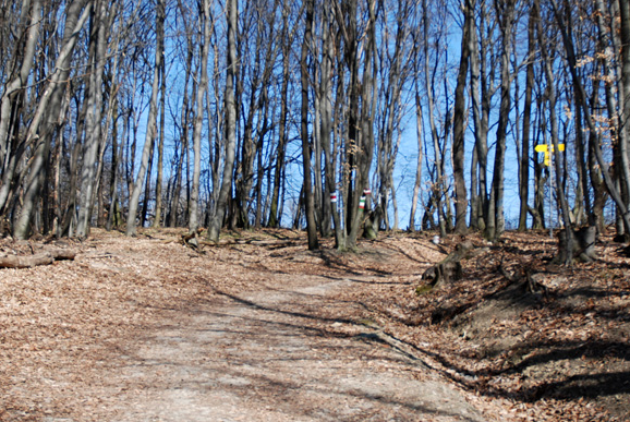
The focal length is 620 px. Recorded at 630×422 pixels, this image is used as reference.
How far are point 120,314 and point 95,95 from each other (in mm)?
10182

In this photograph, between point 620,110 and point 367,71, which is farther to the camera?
point 367,71

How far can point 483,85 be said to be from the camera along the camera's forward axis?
74.8 feet

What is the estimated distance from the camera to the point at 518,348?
7257 mm

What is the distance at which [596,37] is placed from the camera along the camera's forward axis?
974cm

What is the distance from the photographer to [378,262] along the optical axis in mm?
17613

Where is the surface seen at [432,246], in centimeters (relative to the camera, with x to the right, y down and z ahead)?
(414, 128, 2194)

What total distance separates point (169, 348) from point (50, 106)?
9269 mm

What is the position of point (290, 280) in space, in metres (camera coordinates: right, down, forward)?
(-0.55, 1.57, 13.84)

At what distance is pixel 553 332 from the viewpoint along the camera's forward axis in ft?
23.4

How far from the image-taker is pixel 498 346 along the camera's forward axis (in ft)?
25.1

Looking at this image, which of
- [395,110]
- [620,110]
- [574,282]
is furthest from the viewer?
[395,110]

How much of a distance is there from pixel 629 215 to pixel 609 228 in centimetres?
1194

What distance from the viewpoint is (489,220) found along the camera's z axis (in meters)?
19.2

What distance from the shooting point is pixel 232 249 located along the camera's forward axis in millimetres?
17830

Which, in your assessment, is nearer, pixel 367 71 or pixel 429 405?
pixel 429 405

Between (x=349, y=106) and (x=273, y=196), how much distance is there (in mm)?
12509

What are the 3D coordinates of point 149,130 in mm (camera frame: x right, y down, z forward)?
(-5374, -2610, 20240)

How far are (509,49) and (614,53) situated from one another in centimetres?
1231

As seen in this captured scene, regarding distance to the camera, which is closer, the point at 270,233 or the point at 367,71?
the point at 367,71

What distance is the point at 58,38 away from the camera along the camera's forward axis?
19.5 meters

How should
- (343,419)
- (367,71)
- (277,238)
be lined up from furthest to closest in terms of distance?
(277,238) > (367,71) > (343,419)

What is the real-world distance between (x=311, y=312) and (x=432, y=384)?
13.2 feet
